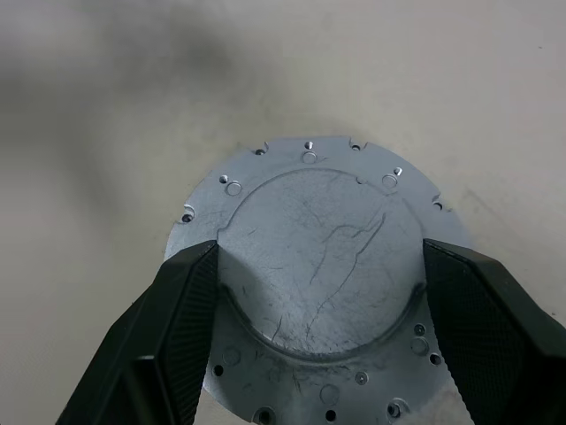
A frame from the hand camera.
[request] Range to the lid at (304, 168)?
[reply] Maybe 10.7cm.
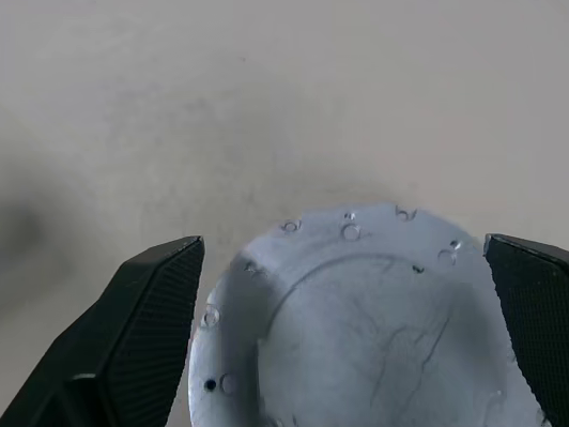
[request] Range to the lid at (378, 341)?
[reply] Maybe 10.5cm.
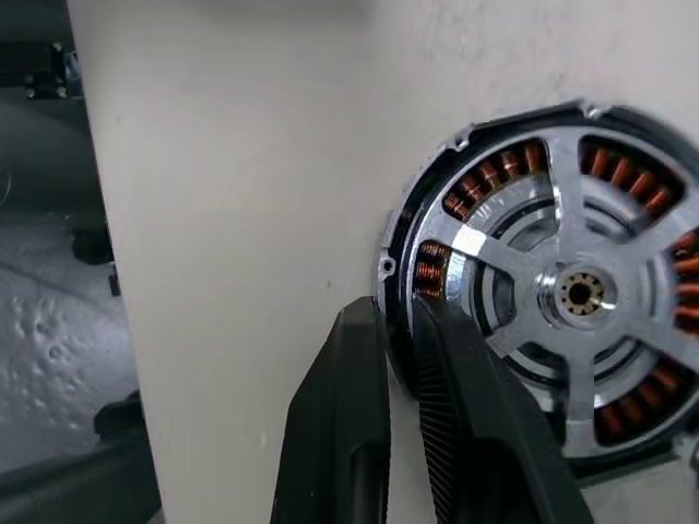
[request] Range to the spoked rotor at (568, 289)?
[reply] Maybe 9.8cm.
